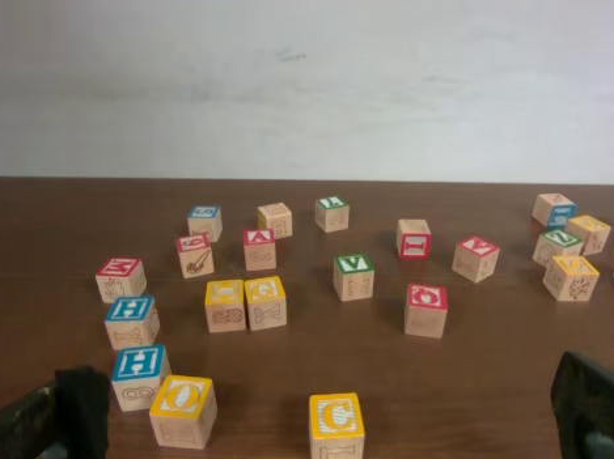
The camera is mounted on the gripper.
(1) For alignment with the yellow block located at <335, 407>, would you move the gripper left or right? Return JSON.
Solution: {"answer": "right"}
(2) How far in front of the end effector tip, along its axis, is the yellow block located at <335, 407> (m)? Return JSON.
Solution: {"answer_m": 0.110}
